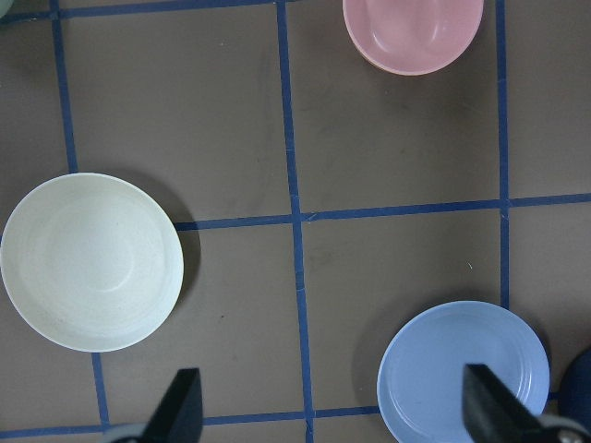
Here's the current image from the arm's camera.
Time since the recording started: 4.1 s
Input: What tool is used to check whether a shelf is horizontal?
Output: A spirit level
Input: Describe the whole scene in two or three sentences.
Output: Several round plates in cream, pink and light blue are spread out on a grey-brown surface marked with a grid of dark blue lines. Other round items are partly cut off at the edges of the photo. Two dark, blurry gripper fingers show at the bottom.
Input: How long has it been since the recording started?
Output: 4.1 seconds
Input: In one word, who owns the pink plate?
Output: Unknown; the photo can't show who owns it.
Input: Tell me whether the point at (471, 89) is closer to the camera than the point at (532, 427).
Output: no
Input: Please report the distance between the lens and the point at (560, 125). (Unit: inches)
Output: 18.9
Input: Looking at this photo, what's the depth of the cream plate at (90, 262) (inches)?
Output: 19.2
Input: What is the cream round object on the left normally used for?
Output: It is normally used for serving or holding food.
